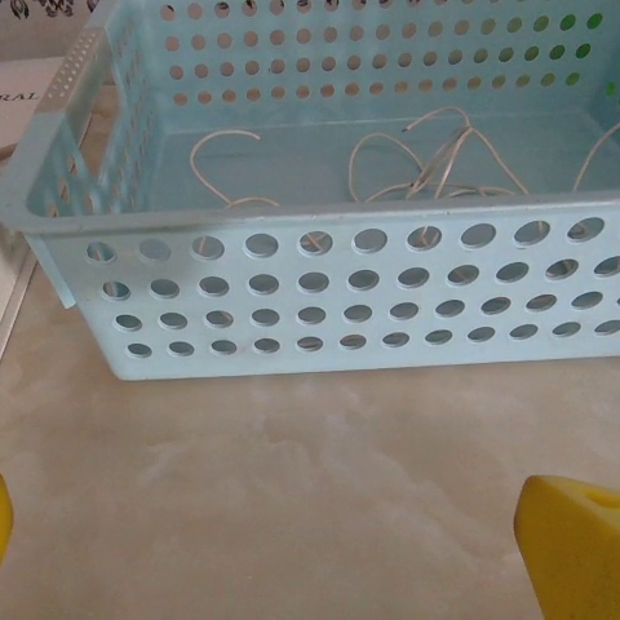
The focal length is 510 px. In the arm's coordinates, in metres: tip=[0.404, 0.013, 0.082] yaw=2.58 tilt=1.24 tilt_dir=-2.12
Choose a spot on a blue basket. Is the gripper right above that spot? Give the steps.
Blue basket: pixel (190, 287)
Spot straight below the gripper: (264, 606)
Error right in the picture ≈ -0.022 m
Error up in the picture ≈ 0.068 m
Picture right, in the arm's axes = (cos(yaw), sin(yaw)) = (cos(2.58), sin(2.58)) = (-0.846, 0.533)
Picture up, in the arm's axes = (-sin(yaw), cos(yaw)) = (-0.533, -0.846)
Move = error right × picture right + error up × picture up = -0.022 × (-0.846, 0.533) + 0.068 × (-0.533, -0.846) = (-0.018, -0.069) m
Target = tip + move = (0.404, 0.013) + (-0.018, -0.069) = (0.386, -0.056) m
Length of the move = √((-0.018)² + (-0.069)²) = 0.071 m
Lined up (within 0.02 m)? 0.071 ≥ 0.02, so no
